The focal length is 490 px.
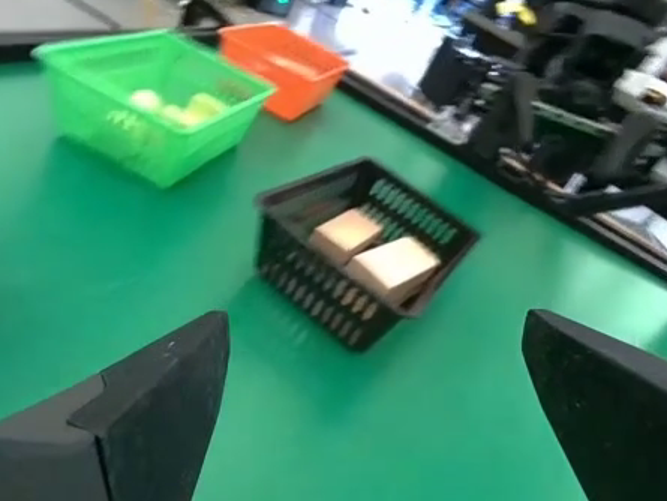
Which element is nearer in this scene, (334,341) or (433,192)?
(334,341)

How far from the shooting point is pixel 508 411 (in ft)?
1.018

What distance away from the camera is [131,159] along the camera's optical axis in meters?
0.328

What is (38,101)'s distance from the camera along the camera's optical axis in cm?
36.0

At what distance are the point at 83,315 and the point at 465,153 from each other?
551 millimetres

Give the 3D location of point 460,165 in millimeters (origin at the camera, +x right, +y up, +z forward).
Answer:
(172, 115, 659)

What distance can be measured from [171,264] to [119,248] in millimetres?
31

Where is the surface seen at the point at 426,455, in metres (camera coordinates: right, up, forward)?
(0.049, -0.108, 0.255)

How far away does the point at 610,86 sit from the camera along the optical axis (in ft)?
1.459

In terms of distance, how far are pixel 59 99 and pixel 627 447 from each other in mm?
357

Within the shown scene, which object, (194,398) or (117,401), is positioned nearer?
(117,401)

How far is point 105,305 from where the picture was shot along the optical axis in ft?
0.796

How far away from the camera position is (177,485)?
0.267ft

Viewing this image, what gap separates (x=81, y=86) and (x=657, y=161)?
0.486 metres

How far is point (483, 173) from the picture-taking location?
661 millimetres

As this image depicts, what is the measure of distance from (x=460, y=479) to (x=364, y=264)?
12.8 cm

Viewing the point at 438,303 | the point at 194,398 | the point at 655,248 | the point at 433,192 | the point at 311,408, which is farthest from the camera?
the point at 655,248

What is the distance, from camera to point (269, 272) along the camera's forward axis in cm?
30.3

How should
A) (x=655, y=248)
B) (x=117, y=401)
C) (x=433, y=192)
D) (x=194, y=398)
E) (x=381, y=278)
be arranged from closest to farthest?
1. (x=117, y=401)
2. (x=194, y=398)
3. (x=381, y=278)
4. (x=433, y=192)
5. (x=655, y=248)

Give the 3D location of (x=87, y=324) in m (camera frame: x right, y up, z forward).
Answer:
(-0.118, -0.036, 0.230)

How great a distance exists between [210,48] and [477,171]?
0.382 meters

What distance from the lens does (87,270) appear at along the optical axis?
255 millimetres

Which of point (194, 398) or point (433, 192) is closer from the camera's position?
point (194, 398)
